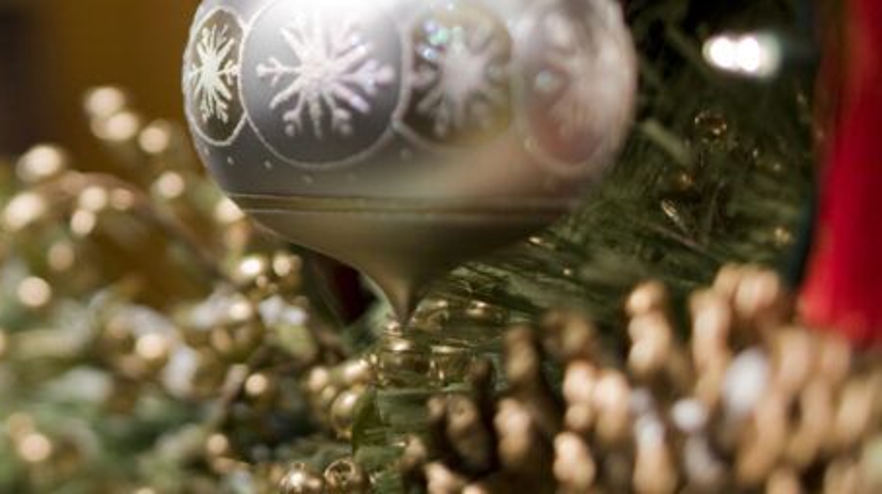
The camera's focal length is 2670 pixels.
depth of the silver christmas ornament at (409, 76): 46.0 centimetres
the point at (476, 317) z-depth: 52.8 centimetres
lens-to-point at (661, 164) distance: 52.6 centimetres
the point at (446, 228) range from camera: 46.7 centimetres
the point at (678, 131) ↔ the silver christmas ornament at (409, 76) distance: 9.0 centimetres
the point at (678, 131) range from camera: 52.6 centimetres
